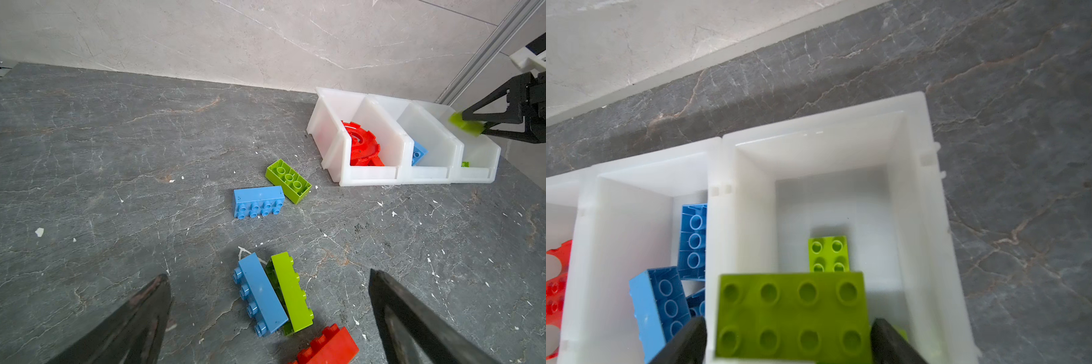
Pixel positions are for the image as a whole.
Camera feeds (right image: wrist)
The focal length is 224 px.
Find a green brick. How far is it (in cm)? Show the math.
Pixel: (791, 318)
Opposite edges: (717, 318), (867, 318)
Apparent span = 867 - 717 = 150 px
Real span ≈ 5.9 cm
Depth = focal length * real span / apparent span = 224 * 5.9 / 150 = 8.8 cm
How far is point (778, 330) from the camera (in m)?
0.086
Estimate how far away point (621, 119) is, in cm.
30.0
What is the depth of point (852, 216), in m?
0.187
